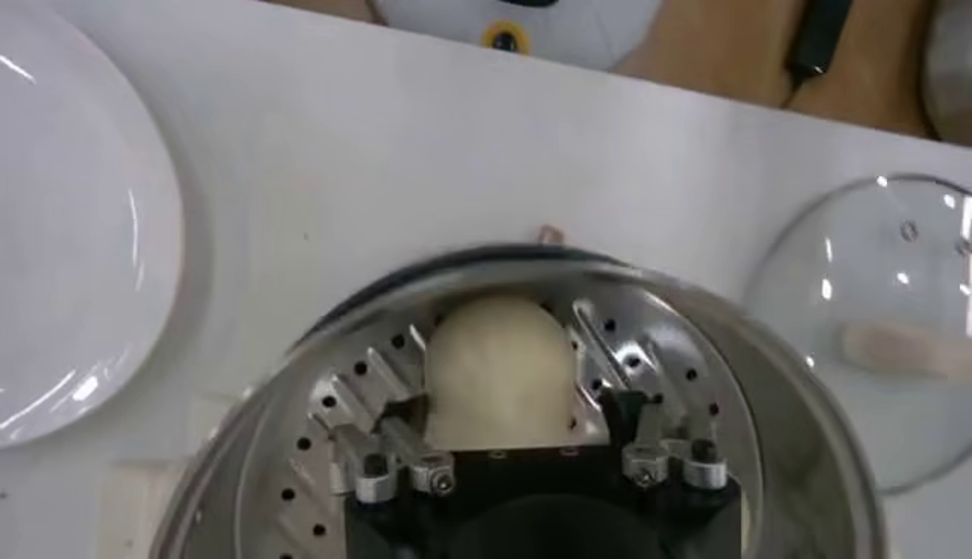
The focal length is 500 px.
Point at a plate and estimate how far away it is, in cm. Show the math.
Position in the image: (88, 190)
Edge pixels: (91, 43), (91, 410)
Span in pixels = 410 - 43 = 367 px
Real span ~ 25.5 cm
Distance = focal length * real span / span in pixels = 500 * 25.5 / 367 = 34.7 cm
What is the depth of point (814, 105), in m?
1.151
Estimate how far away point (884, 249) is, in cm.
43.1
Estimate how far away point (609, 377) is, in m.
0.272
